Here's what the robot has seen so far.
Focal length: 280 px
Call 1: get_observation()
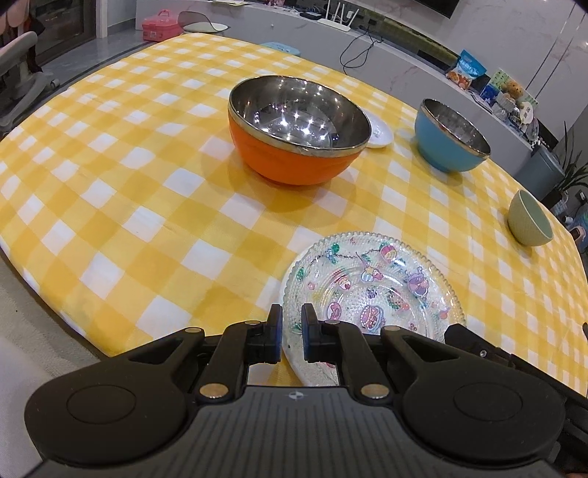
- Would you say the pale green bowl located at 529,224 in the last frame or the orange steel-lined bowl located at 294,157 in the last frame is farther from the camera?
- the pale green bowl
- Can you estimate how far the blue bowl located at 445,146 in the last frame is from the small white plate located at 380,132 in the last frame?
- 3.6 inches
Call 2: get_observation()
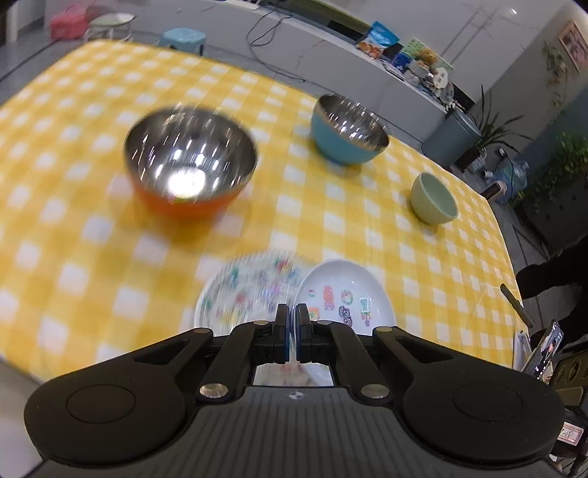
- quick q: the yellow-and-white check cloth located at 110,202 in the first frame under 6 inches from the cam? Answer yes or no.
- no
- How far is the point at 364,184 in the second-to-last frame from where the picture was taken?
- 11.2 inches
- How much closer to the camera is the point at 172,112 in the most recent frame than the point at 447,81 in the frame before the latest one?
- 39.1 inches
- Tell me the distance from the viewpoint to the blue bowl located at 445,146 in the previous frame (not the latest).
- 12.1 inches
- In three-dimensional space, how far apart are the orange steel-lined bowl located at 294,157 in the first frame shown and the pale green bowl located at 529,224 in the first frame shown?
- 14.0 inches
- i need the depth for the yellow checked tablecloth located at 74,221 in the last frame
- 8.1 inches
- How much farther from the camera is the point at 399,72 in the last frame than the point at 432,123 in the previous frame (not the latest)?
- 45.4 inches
